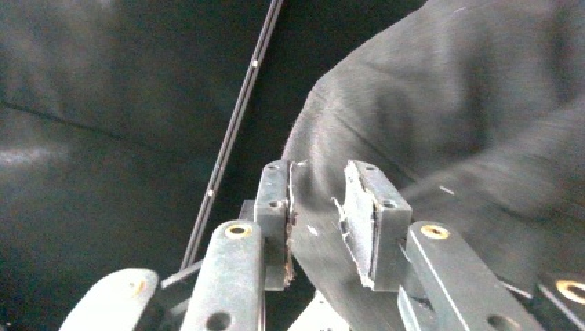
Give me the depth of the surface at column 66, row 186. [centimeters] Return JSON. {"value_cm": 102.1}
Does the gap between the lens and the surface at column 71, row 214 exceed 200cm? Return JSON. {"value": false}
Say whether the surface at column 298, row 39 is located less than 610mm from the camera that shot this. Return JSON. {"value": false}
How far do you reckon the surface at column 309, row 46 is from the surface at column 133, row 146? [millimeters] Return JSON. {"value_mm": 717}
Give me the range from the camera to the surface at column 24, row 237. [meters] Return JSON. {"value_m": 1.022}
